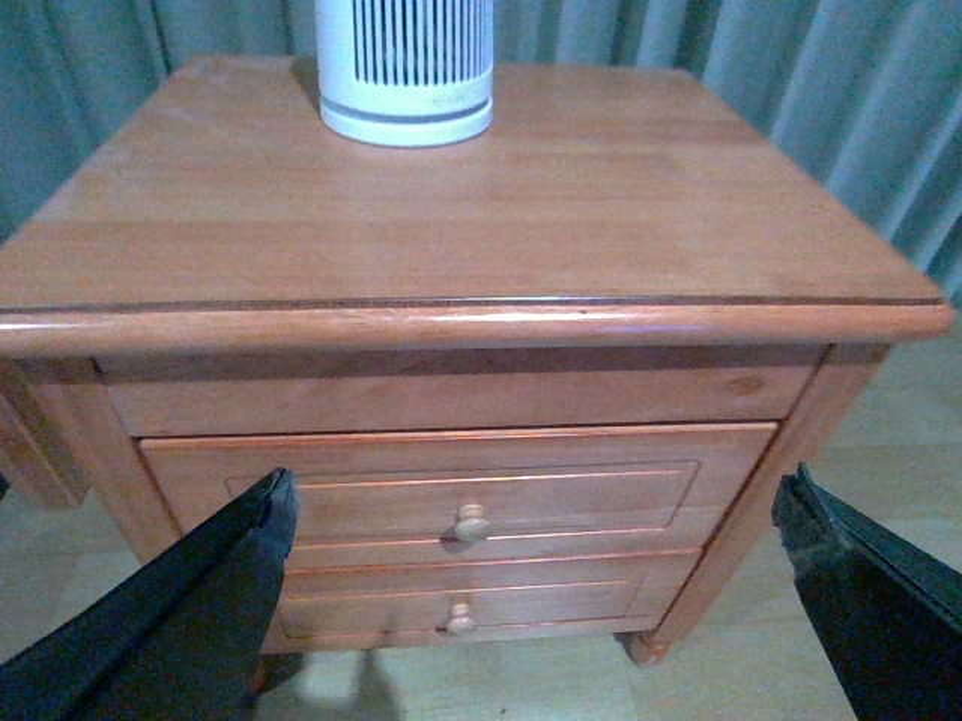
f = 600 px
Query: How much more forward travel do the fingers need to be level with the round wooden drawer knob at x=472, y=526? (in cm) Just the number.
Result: 20.2
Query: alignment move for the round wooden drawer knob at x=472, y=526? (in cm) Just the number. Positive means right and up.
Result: -1.3, -20.7
